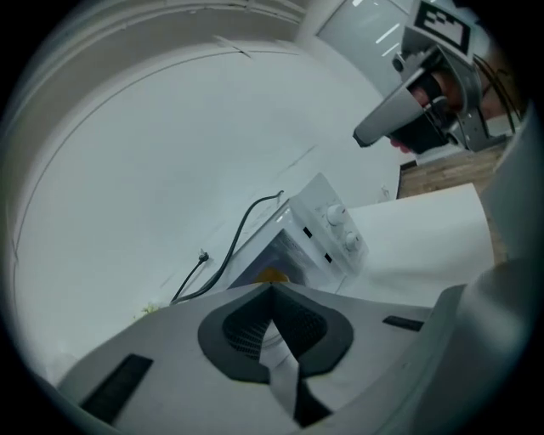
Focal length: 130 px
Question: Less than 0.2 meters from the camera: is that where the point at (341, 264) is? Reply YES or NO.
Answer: NO.

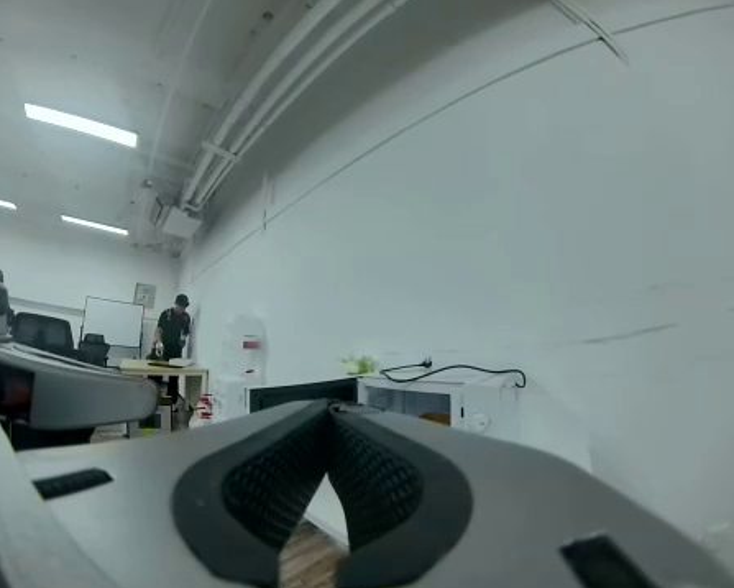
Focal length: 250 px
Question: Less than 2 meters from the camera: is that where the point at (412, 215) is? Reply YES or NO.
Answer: YES.

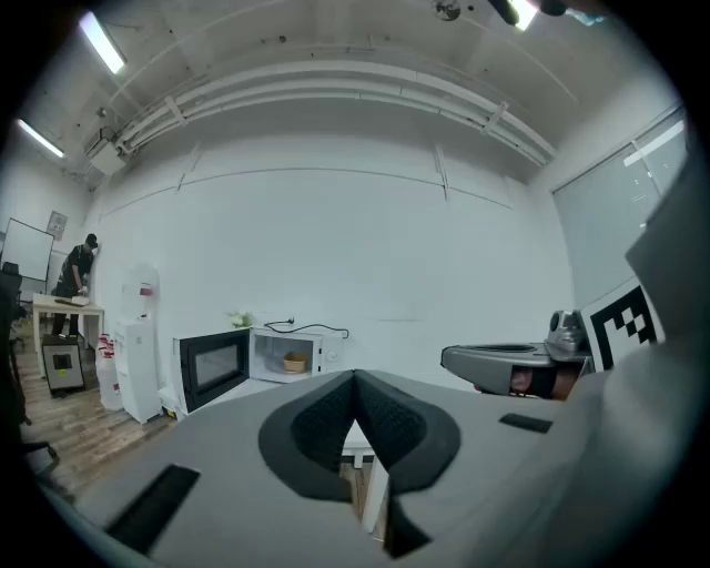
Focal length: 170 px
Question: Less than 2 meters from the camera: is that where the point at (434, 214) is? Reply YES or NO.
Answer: YES.

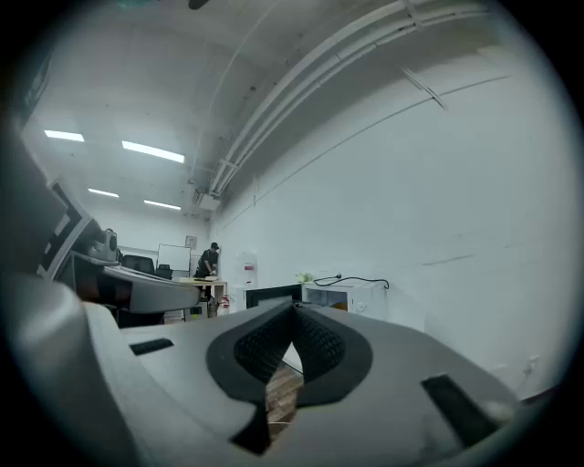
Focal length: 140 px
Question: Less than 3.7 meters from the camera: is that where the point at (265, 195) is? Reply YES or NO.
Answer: YES.

